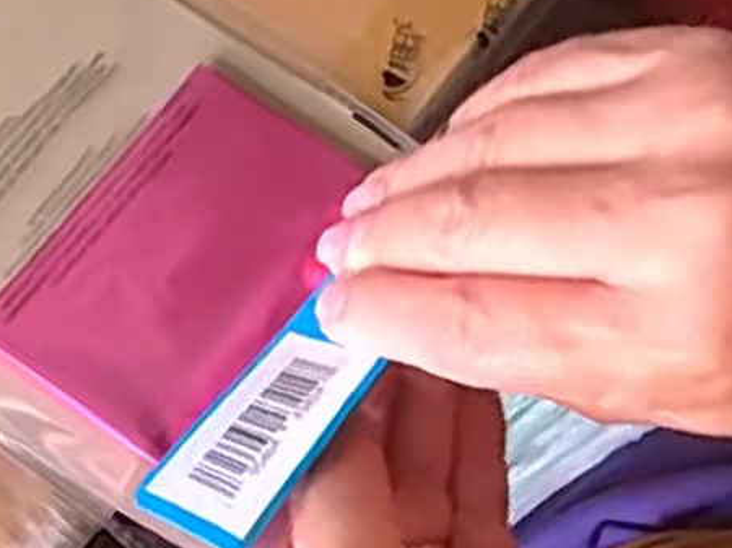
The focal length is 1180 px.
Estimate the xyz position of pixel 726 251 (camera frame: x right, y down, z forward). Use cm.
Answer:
(6.1, -0.4, 20.8)

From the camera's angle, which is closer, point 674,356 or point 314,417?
point 674,356

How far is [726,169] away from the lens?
21.6 centimetres

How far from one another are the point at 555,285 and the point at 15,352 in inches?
4.72

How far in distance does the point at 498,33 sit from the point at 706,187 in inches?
4.55

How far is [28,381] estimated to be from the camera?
25.6 centimetres

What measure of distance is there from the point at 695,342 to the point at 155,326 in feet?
0.383

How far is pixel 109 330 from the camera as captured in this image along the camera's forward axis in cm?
26.0

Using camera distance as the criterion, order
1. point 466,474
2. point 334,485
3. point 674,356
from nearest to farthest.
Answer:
point 674,356
point 334,485
point 466,474

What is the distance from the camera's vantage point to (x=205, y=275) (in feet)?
0.887

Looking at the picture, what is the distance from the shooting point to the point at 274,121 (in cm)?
29.1

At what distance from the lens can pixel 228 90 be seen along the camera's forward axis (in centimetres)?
29.2

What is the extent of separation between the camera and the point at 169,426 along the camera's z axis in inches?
9.76

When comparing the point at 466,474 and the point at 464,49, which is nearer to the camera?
the point at 466,474

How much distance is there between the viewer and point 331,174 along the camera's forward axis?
286mm

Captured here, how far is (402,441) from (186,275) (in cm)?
6.2

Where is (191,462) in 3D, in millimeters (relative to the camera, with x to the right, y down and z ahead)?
(-36, 39, 239)

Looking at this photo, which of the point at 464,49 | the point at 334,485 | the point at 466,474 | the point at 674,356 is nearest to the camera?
the point at 674,356

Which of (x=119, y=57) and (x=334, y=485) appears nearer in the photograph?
(x=334, y=485)

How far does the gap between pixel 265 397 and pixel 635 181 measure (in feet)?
0.283

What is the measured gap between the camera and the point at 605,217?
21.6 cm

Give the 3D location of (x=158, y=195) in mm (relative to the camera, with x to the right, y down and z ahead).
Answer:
(-49, -18, 278)

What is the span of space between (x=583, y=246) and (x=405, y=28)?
0.111 m
